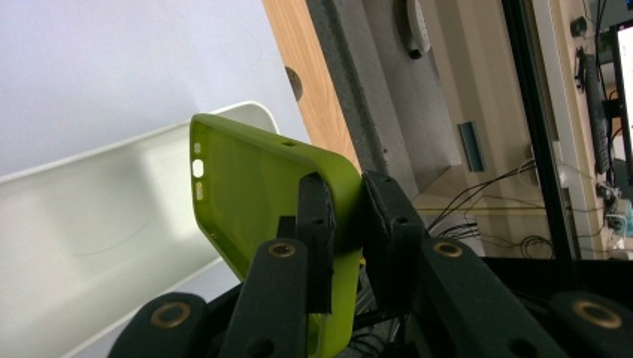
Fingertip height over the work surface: 22.4 cm.
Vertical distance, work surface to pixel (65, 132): 0.0 cm.
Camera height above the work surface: 30.2 cm.
